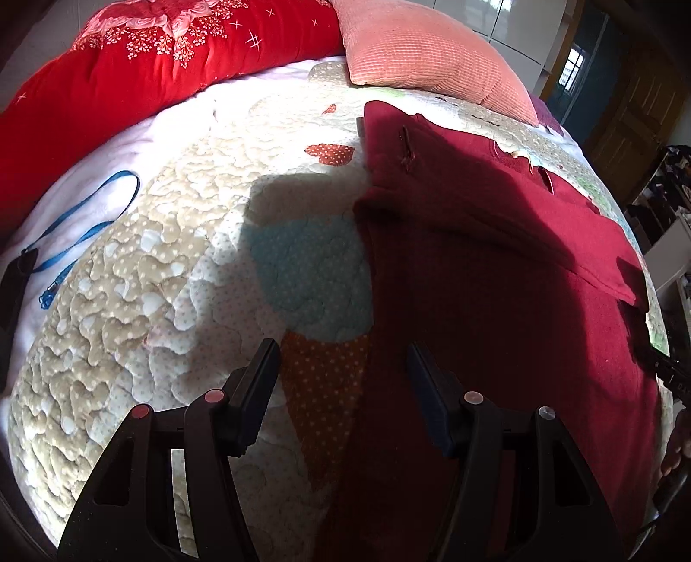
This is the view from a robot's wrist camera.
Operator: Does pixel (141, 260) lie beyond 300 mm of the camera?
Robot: No.
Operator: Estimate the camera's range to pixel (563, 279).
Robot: About 168 mm.
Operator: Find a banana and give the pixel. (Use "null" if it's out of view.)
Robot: null
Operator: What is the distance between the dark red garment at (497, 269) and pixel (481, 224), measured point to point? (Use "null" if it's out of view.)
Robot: About 33 mm.
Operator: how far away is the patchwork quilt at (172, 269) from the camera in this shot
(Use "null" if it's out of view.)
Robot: About 141 mm.
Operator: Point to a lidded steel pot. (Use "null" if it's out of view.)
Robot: null
